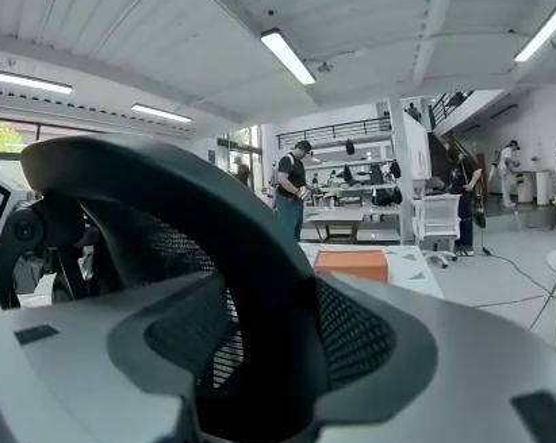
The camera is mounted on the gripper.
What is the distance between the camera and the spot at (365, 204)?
Around 4.05 m.
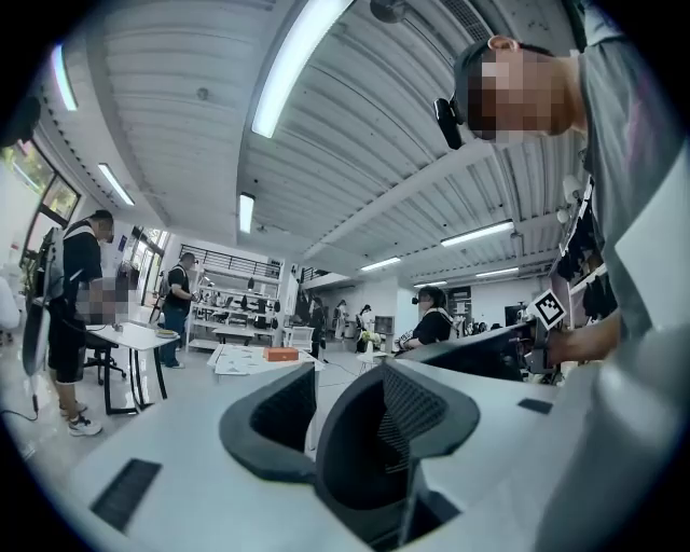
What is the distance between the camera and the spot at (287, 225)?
Around 3.26 m.
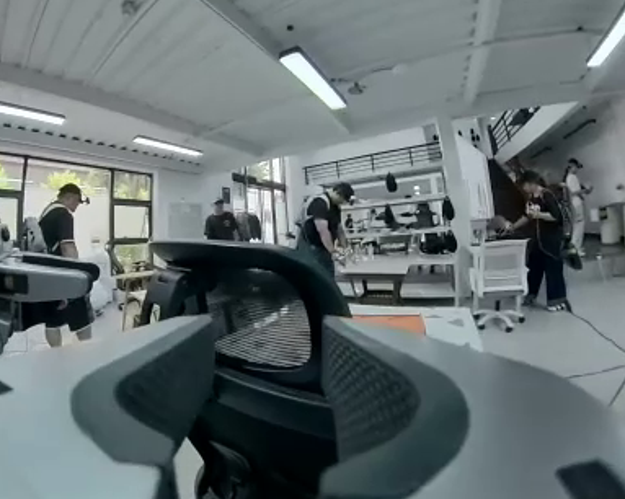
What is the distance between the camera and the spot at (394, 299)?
Around 2.68 m.
